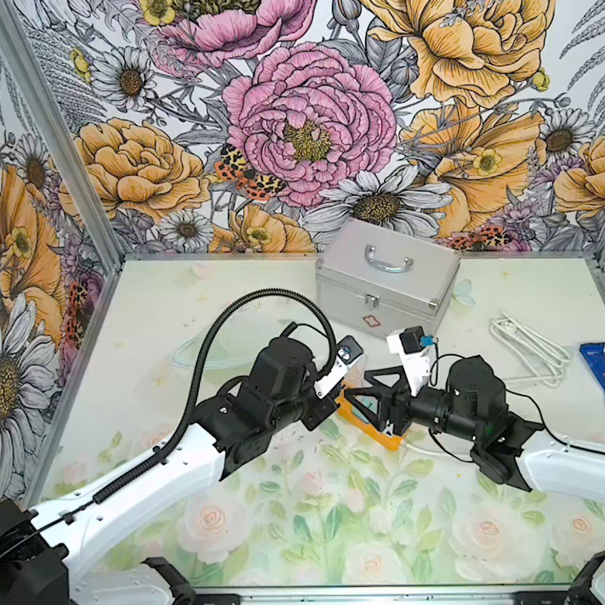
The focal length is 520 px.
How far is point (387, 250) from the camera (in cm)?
103.5
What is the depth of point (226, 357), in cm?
106.1
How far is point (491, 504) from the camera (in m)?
0.87
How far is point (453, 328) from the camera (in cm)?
110.9
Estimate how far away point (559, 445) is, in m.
0.60
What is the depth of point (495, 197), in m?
1.15
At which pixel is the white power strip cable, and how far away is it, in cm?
(546, 361), 103.1 cm
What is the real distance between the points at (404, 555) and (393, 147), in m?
0.75
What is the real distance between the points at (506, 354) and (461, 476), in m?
0.29
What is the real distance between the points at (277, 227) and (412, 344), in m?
0.61
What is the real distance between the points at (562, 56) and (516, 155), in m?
0.20
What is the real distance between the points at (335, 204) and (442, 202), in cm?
24.1
